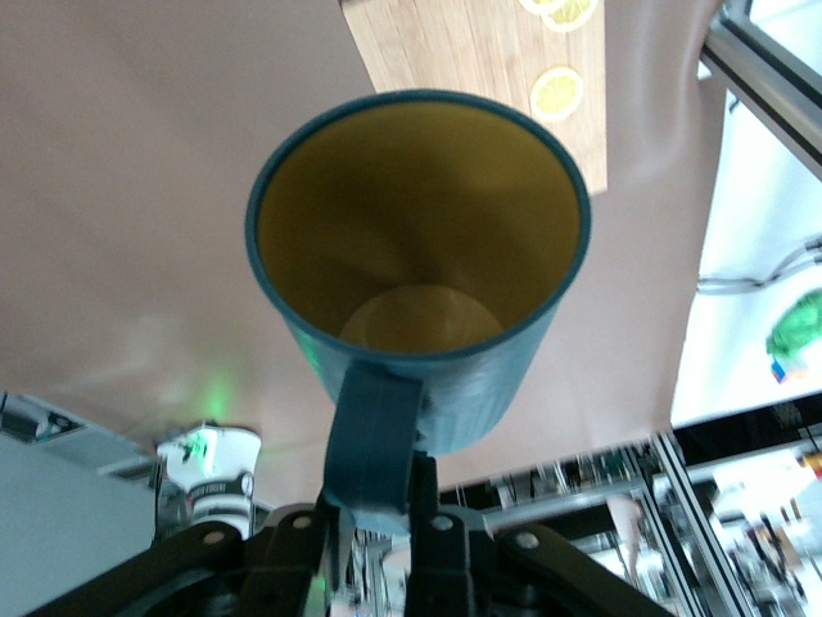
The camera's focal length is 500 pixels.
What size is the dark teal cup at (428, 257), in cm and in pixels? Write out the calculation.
Actual size ≈ 10.2 cm
Opposite edges: (376, 95), (484, 433)
Apparent size = sqrt((484 - 376)^2 + (433 - 95)^2) = 355 px
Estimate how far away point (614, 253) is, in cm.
78.8
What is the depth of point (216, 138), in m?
0.55
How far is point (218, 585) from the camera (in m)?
0.11
